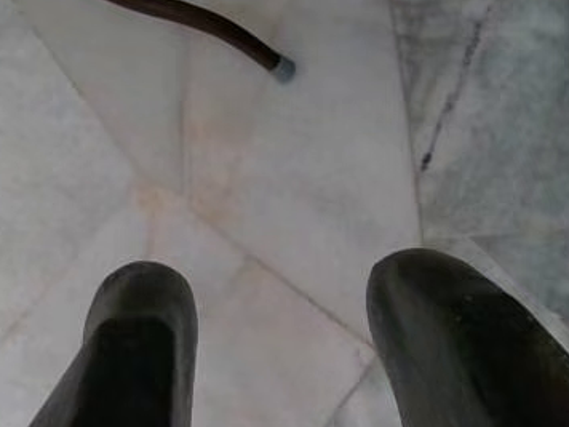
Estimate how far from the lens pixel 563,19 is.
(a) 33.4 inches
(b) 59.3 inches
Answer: (a) 33.4 inches
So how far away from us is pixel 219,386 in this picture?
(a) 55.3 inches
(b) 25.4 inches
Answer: (b) 25.4 inches
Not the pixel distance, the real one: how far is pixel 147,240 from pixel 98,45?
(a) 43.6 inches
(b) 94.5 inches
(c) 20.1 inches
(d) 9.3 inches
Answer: (d) 9.3 inches
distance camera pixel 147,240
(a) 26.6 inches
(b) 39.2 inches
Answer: (a) 26.6 inches
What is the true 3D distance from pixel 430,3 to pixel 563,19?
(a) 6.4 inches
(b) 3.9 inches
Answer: (a) 6.4 inches
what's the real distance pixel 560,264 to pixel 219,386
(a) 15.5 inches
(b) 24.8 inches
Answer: (a) 15.5 inches
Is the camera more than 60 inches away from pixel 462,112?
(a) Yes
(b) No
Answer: (b) No
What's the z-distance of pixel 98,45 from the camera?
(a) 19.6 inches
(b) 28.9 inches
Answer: (b) 28.9 inches
